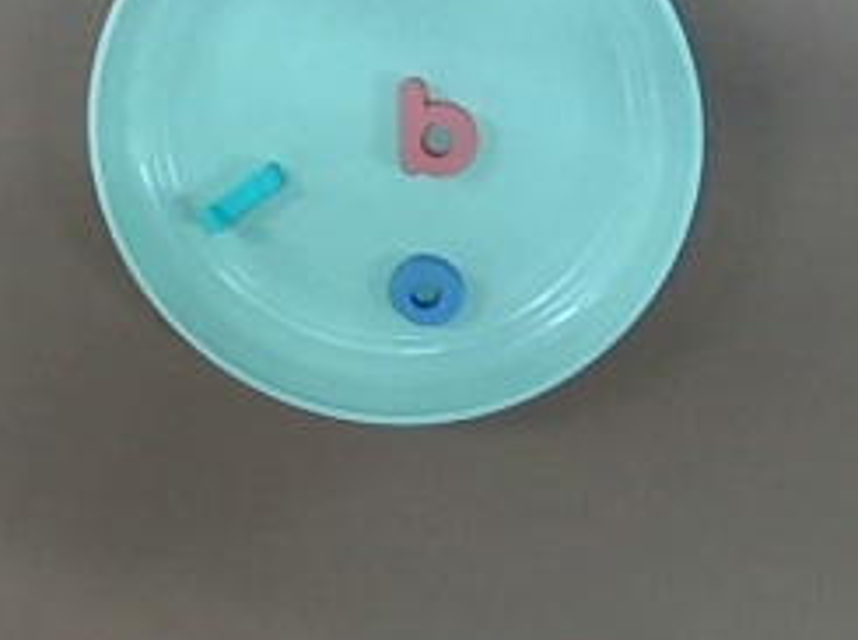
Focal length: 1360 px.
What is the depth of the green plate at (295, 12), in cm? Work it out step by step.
Physical size ≈ 19.7 cm
Edge pixels: (89, 129), (702, 129)
Size in the image = 702 − 89 = 613 px
Distance from the camera = focal length × physical size ÷ size in the image = 1360 × 19.7 ÷ 613 = 43.7 cm
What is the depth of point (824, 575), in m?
0.479
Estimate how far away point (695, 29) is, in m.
0.430
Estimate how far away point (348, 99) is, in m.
0.458
